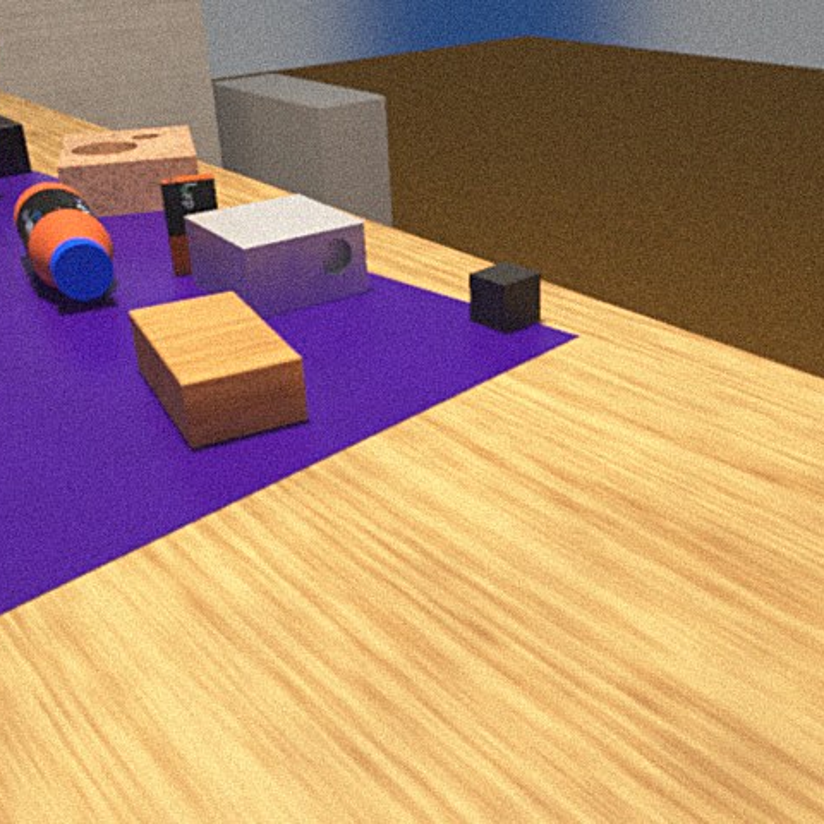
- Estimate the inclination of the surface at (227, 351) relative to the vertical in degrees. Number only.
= 90
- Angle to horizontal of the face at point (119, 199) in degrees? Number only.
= 90
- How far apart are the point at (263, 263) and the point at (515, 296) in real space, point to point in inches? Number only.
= 5.0
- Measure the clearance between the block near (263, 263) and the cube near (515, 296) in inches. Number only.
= 2.8
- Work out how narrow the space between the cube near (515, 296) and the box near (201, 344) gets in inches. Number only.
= 4.3
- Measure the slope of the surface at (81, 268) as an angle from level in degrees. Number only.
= 90
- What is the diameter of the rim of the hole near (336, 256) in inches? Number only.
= 0.8
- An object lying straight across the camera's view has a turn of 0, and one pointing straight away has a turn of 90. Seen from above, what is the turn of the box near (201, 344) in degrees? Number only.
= 64
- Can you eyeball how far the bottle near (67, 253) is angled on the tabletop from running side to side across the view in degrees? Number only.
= 65
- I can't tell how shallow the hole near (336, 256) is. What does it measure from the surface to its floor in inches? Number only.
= 0.3
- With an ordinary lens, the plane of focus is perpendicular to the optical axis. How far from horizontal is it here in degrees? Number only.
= 64
